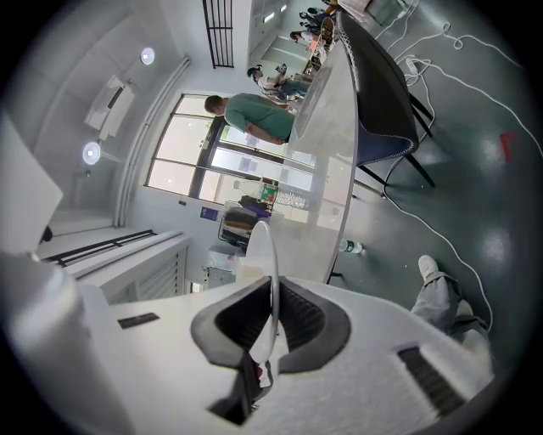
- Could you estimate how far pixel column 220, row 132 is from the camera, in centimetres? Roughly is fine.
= 342
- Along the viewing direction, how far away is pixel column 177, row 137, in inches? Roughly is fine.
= 125
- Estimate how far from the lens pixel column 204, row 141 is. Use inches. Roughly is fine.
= 131
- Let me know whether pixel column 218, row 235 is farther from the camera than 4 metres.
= No
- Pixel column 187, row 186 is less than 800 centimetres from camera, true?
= Yes
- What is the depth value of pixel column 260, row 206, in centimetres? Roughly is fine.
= 320
